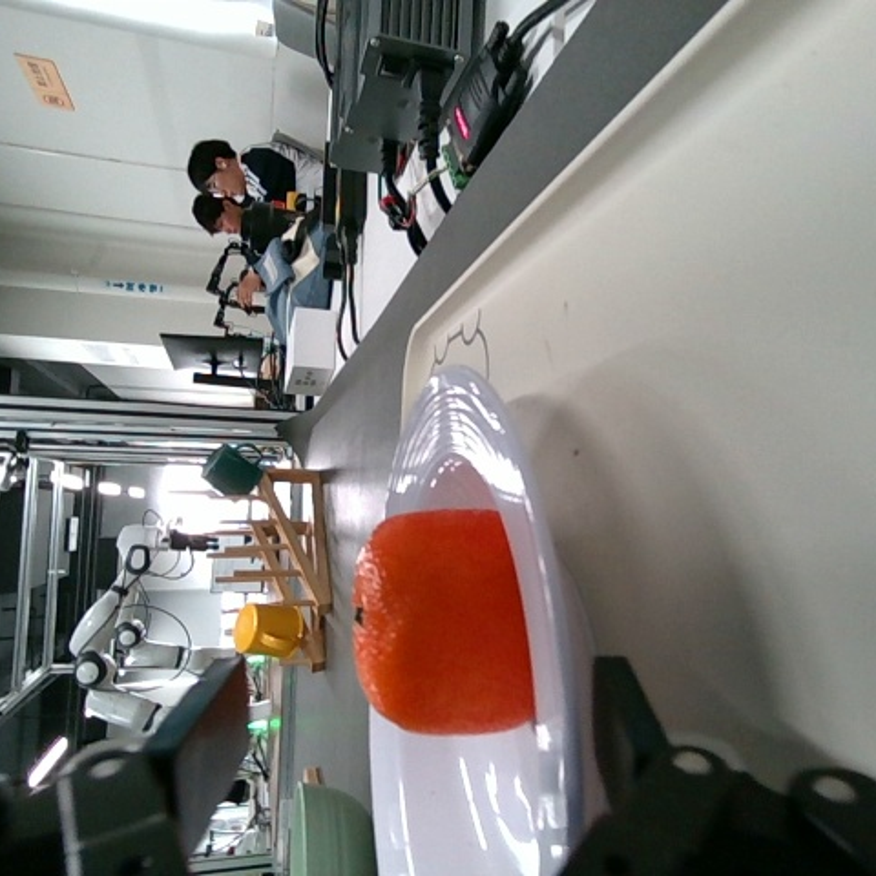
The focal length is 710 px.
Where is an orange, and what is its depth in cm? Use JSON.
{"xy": [440, 634], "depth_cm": 18.7}
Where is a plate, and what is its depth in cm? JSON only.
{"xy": [497, 803], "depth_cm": 24.9}
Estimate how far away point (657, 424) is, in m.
0.170
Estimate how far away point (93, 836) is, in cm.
8.8
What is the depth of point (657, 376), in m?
0.171
